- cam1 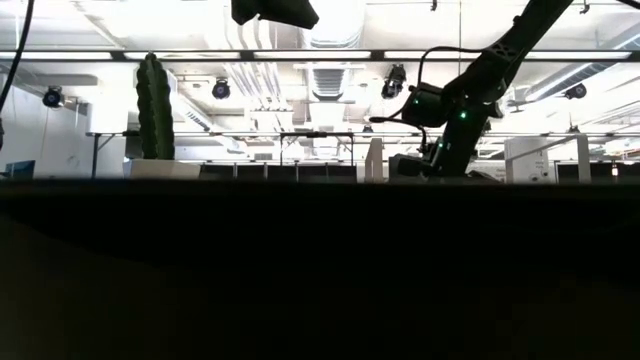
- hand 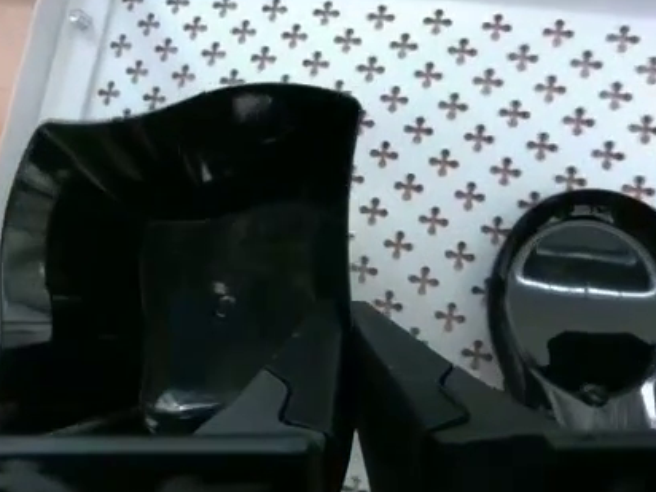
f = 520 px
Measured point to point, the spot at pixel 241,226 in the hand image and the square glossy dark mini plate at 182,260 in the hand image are 1.9 cm apart.
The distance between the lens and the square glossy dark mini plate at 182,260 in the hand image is 14.3 cm.
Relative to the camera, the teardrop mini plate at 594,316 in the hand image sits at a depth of 12.3 cm.
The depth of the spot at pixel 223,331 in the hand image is 13.8 cm.
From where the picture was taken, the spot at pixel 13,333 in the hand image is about 12.5 cm away.
